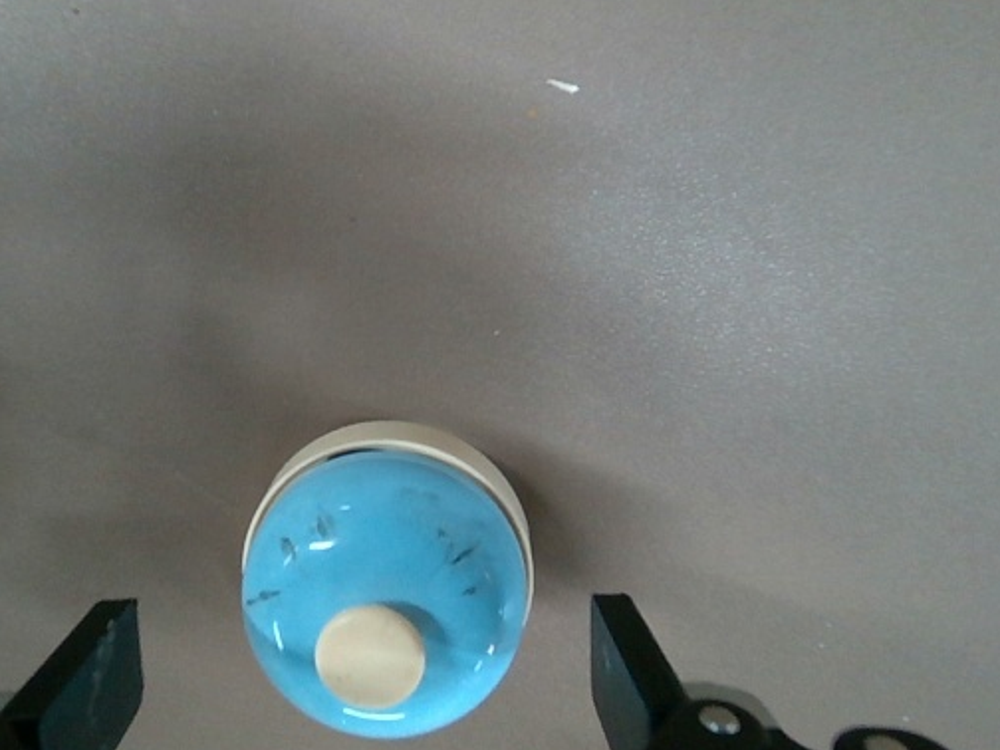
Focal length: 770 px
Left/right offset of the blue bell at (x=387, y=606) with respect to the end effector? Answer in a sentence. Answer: The lateral move that lines the hand up with the blue bell at (x=387, y=606) is 0.6cm to the right.
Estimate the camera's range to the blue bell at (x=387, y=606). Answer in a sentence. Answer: The photo places the blue bell at (x=387, y=606) at a depth of 14.1cm.
